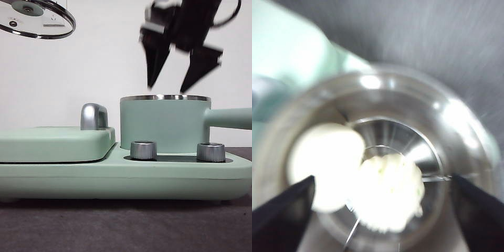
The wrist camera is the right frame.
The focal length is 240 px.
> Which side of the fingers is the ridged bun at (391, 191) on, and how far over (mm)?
5 millimetres to the right
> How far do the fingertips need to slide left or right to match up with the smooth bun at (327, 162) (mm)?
37 millimetres to the left
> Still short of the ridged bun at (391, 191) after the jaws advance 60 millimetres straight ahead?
no
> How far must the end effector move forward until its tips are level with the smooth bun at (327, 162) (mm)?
roughly 34 millimetres
